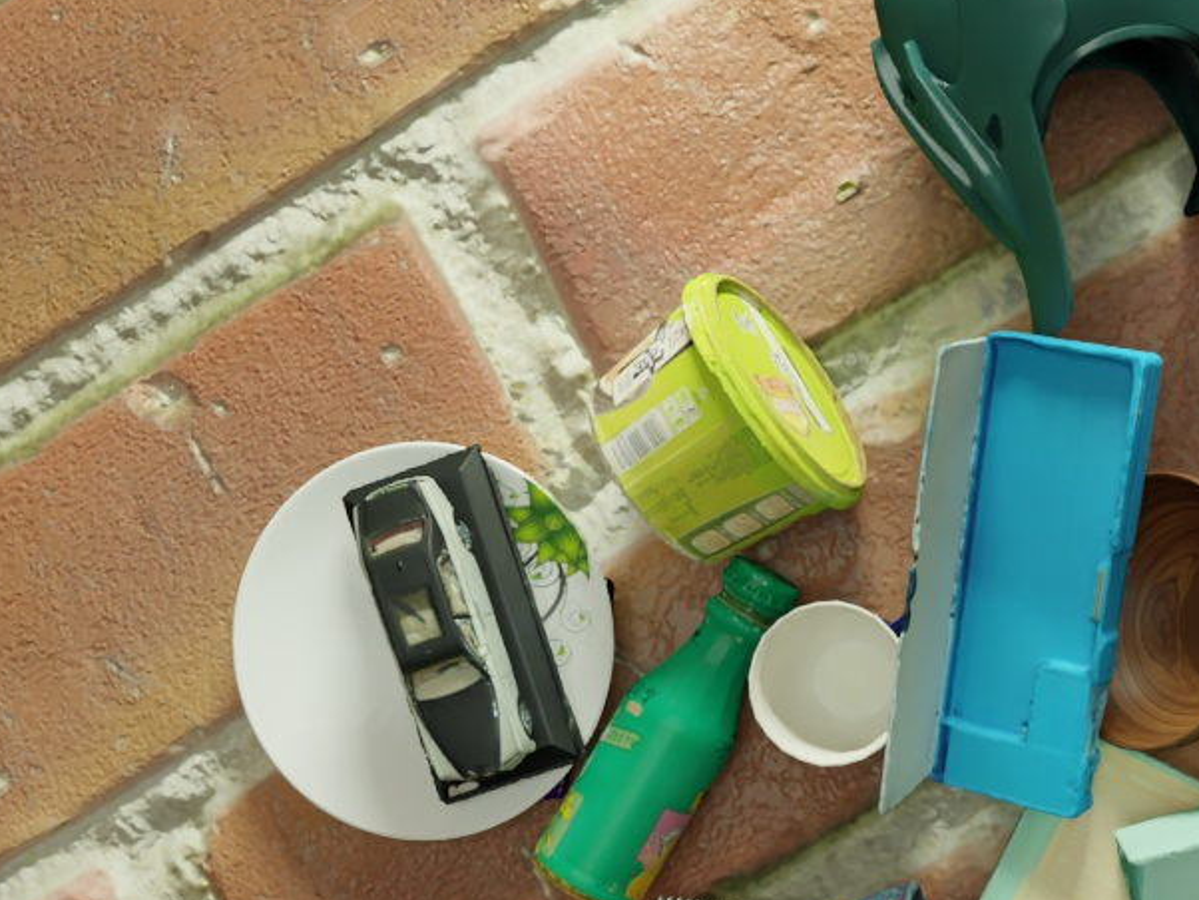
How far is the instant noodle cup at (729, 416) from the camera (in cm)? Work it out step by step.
Opposite edges: (700, 274), (837, 510)
True size across the view ≈ 14.8 cm
Size in the image = √((837 - 700)² + (510 - 274)²) = 273 px
Focal length ≈ 1830 px
Depth = focal length × true size / size in the image = 1830 × 14.8 / 273 = 99.2 cm
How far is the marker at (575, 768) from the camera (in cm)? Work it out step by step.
Opposite edges: (617, 582), (555, 800)
True size across the view ≈ 13.2 cm
Size in the image = √((617 - 555)² + (800 - 582)²) = 227 px
Depth = focal length × true size / size in the image = 1830 × 13.2 / 227 = 106.4 cm
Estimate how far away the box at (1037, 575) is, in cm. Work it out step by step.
Opposite edges: (1053, 339), (982, 796)
True size across the view ≈ 23.3 cm
Size in the image = √((1053 - 982)² + (796 - 339)²) = 462 px
Depth = focal length × true size / size in the image = 1830 × 23.3 / 462 = 92.3 cm
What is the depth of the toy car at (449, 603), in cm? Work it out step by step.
Opposite edges: (413, 466), (518, 781)
True size across the view ≈ 18.4 cm
Size in the image = √((518 - 413)² + (781 - 466)²) = 332 px
Depth = focal length × true size / size in the image = 1830 × 18.4 / 332 = 101.4 cm
